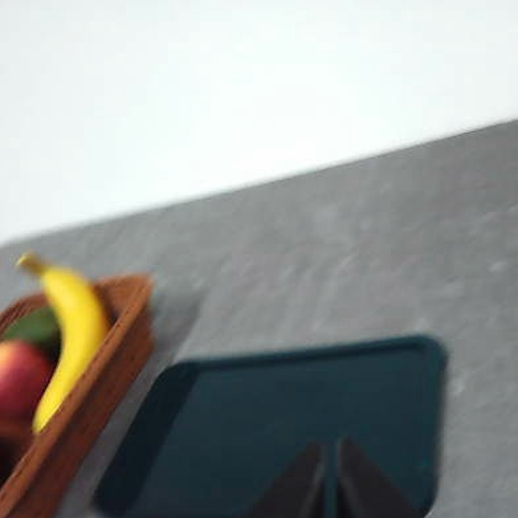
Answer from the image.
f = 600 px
Lining my fingers up with the basket near (15,517) takes a sideways move of twenty-two centimetres to the left.
In the gripper's frame, the basket near (15,517) sits relative to its pointing line, up or down, at twenty-two centimetres down.
The forward offset of the basket near (15,517) from the gripper's fingertips along the gripper's pointing direction is twenty-four centimetres.
